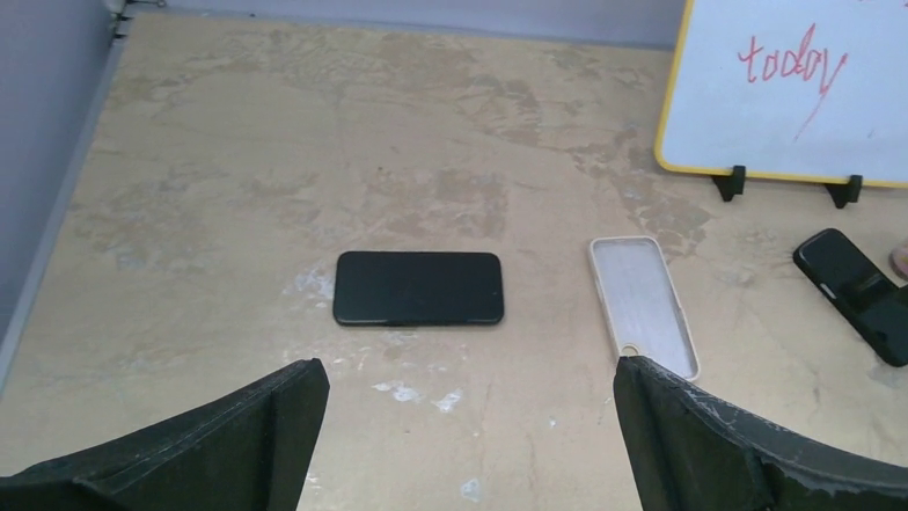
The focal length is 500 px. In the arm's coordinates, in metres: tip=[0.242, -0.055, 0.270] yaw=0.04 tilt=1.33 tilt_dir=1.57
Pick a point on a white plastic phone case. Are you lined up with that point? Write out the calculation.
White plastic phone case: pixel (645, 318)
Spot straight below the gripper: (436, 479)
Offset right in the image ≈ 0.187 m
Offset up in the image ≈ 0.145 m
Image right, in the arm's axes = (cos(yaw), sin(yaw)) = (cos(0.04), sin(0.04)) = (0.999, 0.040)
Image up, in the arm's axes = (-sin(yaw), cos(yaw)) = (-0.040, 0.999)
Move = offset right × image right + offset up × image up = 0.187 × (0.999, 0.040) + 0.145 × (-0.040, 0.999) = (0.181, 0.152) m
Goal = tip + move = (0.242, -0.055) + (0.181, 0.152) = (0.423, 0.097) m
Length of the move = √(0.181² + 0.152²) = 0.236 m
Lined up (within 0.02 m)? 0.236 ≥ 0.02, so no
